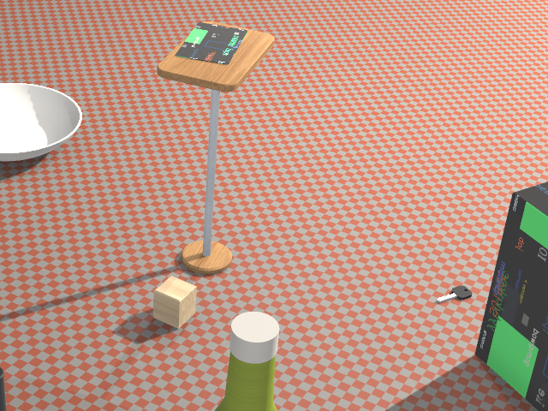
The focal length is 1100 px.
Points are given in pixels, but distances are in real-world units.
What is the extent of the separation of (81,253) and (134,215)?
9.7cm

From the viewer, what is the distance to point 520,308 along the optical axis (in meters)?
1.066

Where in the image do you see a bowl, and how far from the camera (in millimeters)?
(11,121), 1465 millimeters

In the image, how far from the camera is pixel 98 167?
139.3 cm

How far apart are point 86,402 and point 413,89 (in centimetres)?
80.4

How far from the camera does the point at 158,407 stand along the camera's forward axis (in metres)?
1.044

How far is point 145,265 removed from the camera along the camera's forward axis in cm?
123.0

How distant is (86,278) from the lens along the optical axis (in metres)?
1.201

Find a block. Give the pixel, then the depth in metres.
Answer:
[175,301], 1.125 metres

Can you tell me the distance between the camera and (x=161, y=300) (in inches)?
44.65

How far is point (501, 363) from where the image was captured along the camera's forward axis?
43.74 inches

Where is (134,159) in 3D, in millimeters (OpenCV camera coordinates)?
(-180, -59, 1416)

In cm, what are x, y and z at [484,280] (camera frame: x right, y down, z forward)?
(24.0, 8.5, 125.6)

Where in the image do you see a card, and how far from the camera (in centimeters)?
(211,43), 111.8 centimeters

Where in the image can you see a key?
[457, 294]

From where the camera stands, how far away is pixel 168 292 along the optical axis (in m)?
1.132
